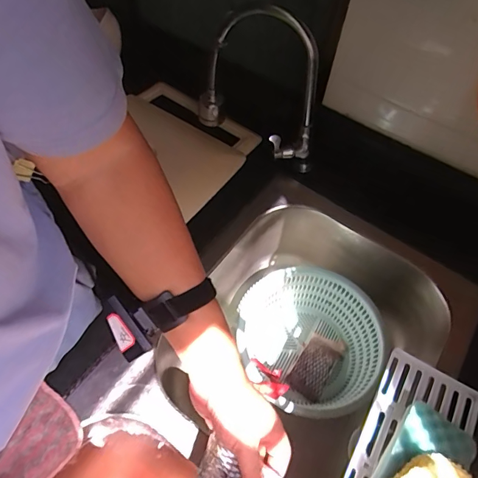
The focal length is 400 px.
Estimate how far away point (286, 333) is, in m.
0.68
